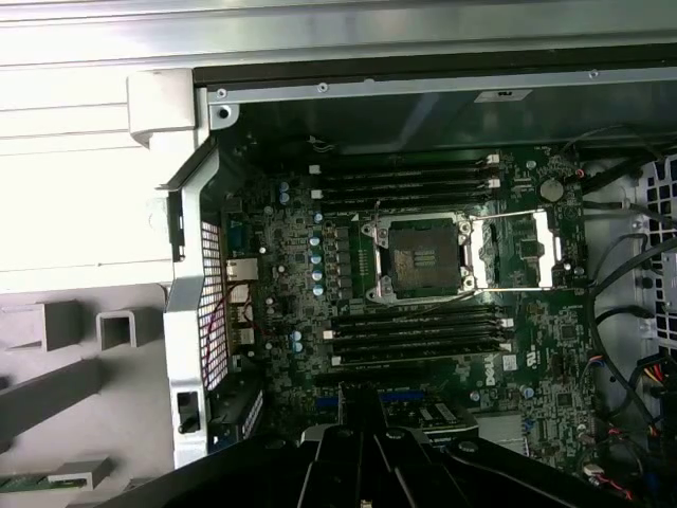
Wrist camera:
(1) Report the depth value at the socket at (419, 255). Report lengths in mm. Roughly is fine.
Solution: approximately 356 mm
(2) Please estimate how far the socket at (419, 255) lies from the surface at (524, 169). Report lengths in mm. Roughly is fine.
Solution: approximately 119 mm
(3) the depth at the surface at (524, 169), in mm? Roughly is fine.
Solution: approximately 362 mm
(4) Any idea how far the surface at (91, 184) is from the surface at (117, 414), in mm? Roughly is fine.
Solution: approximately 204 mm
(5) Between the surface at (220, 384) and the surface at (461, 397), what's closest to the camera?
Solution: the surface at (220, 384)
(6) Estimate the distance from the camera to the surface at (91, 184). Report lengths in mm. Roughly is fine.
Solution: approximately 370 mm
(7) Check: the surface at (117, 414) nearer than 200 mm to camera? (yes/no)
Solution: no
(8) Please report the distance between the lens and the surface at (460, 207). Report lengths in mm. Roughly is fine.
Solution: approximately 359 mm
